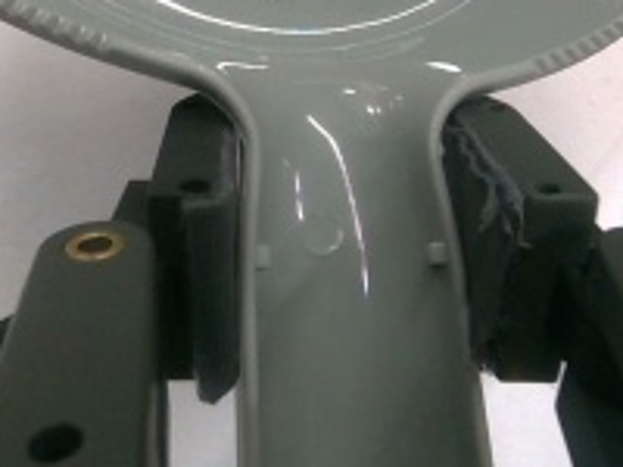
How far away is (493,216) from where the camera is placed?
8.6 cm

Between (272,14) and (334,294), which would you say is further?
(272,14)

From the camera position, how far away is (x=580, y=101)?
23.9 cm

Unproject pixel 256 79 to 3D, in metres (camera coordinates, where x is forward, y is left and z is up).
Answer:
(0.105, 0.009, 0.024)

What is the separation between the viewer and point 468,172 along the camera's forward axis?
93 millimetres

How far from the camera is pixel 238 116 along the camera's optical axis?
0.097 metres

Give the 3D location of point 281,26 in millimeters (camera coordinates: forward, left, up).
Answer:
(121, 5, 37)

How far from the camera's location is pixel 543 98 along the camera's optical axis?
0.778 feet

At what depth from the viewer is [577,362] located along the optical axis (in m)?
0.082

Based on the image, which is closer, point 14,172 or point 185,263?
point 185,263

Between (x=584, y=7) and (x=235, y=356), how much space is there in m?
0.082

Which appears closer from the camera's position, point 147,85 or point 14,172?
point 14,172

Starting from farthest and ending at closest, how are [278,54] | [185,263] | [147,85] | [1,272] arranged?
[147,85] > [1,272] > [278,54] > [185,263]

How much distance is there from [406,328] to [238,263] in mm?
24

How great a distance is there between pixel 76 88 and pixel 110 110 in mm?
13

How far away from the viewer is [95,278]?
0.233 feet

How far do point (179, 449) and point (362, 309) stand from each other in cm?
9.1

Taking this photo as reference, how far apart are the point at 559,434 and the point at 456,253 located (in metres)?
0.112

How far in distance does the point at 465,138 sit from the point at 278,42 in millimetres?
42

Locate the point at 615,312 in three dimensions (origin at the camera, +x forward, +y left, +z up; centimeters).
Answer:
(7.3, -3.2, -0.8)

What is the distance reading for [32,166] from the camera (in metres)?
0.189

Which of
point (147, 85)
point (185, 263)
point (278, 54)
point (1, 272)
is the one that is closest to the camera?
point (185, 263)

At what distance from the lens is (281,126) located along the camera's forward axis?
0.332ft
